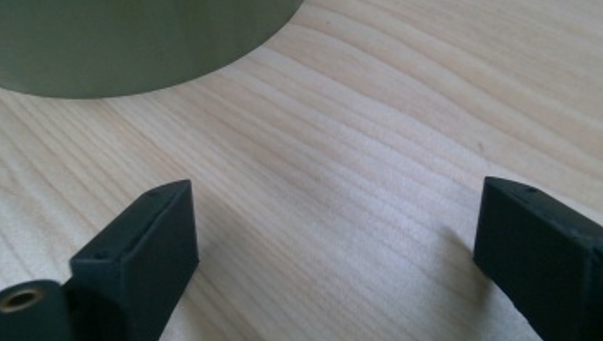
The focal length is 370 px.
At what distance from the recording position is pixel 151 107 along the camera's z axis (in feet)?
0.42

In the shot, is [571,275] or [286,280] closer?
[571,275]

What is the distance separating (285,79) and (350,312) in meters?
0.08

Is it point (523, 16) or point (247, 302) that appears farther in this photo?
point (523, 16)

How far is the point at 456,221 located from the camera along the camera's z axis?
107mm

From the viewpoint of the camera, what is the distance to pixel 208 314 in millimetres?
95

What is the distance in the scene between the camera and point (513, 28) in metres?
0.15

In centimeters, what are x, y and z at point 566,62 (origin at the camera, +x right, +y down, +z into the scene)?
(10.0, -4.1, 13.9)

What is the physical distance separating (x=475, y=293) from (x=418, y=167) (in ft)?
0.13

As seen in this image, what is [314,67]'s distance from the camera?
5.38 inches

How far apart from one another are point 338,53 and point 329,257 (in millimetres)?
78

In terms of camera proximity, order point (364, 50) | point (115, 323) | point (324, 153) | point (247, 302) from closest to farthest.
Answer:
point (115, 323)
point (247, 302)
point (324, 153)
point (364, 50)

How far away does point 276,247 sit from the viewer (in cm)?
10.3

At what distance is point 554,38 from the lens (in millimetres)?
145

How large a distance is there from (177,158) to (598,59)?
159mm

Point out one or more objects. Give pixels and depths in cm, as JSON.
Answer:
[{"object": "bin", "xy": [115, 26], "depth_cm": 9.2}]

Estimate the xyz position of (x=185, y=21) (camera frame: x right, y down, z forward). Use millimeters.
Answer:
(-36, -46, 115)

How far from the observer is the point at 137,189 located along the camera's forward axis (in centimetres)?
11.2
